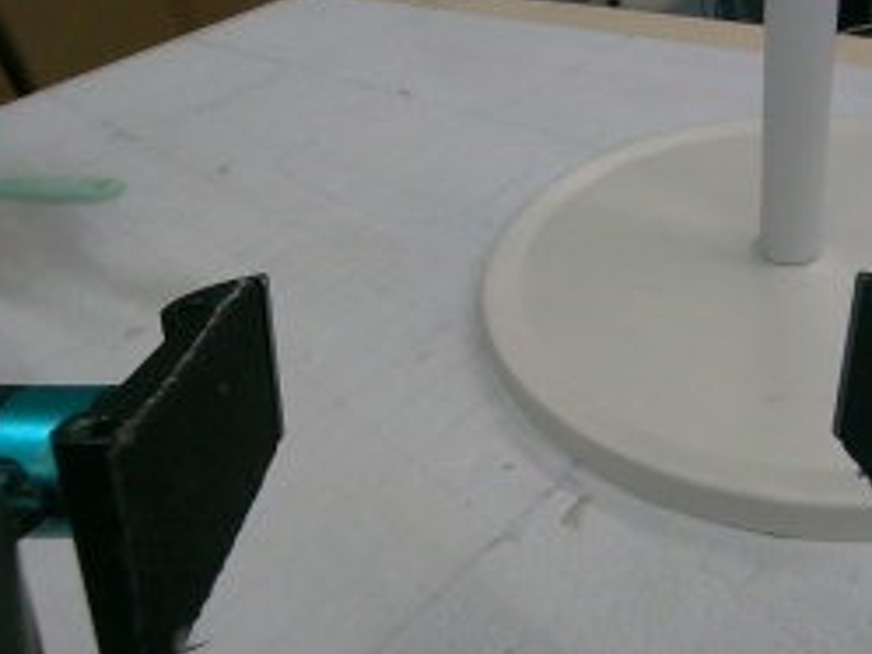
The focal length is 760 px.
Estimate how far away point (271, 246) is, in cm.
33.9
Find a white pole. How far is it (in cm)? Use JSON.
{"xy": [796, 64], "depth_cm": 20.9}
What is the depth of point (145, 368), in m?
0.08
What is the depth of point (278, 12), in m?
0.70
